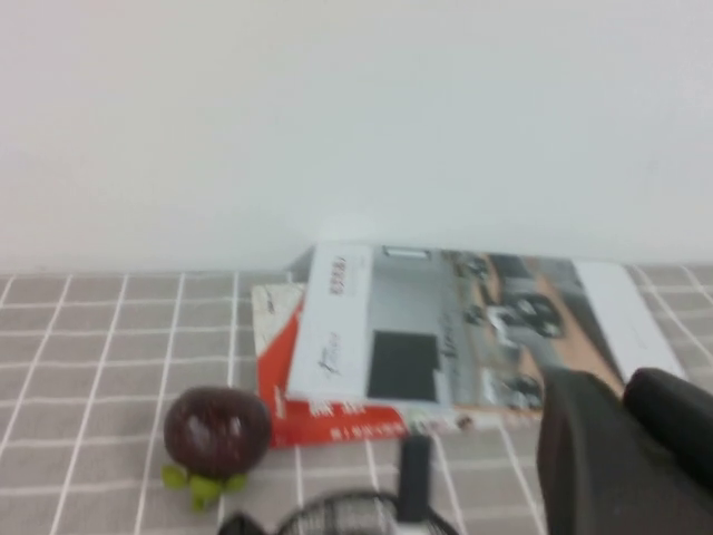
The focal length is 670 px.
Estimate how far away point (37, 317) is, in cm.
58.0
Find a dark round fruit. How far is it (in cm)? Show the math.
Pixel: (216, 428)
Endpoints: (164, 433), (271, 433)
Apparent size = 271 - 164 = 107 px
Actual size ≈ 6.7 cm
Distance from the camera = focal length × actual size / apparent size = 670 × 6.7 / 107 = 42.0 cm
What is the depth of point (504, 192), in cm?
60.6
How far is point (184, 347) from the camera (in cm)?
55.4
